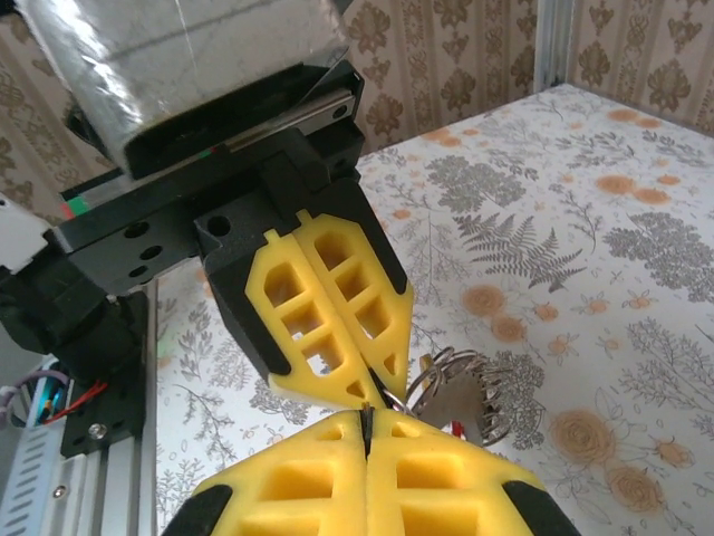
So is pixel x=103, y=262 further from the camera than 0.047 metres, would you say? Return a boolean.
True
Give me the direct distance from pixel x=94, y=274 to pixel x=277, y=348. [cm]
Around 5.4 centimetres.
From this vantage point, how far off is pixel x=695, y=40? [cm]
Around 55.5 centimetres.
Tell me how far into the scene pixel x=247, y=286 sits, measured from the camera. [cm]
Around 11.6 centimetres.
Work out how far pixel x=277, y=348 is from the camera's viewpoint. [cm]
Around 11.8 centimetres.
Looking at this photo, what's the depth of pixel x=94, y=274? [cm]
Around 11.7 centimetres.
